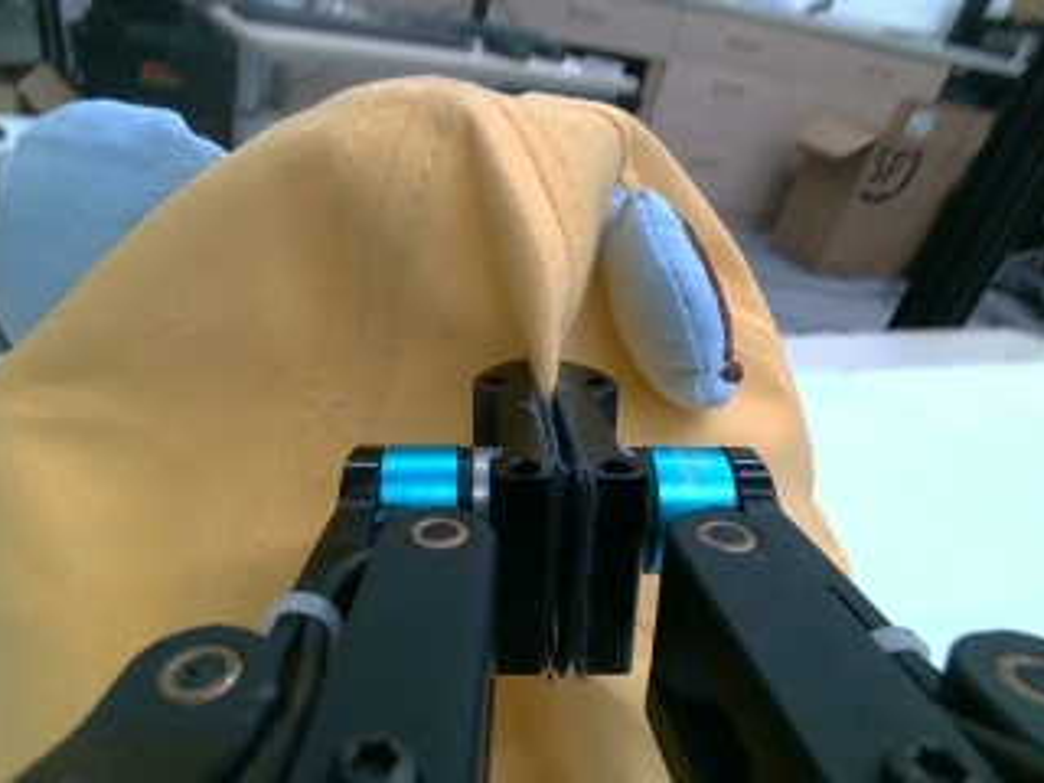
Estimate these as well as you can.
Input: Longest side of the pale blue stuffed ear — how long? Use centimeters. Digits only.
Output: 4.9
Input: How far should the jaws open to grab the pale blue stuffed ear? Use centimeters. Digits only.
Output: 1.9
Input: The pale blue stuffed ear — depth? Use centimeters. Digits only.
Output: 13.3
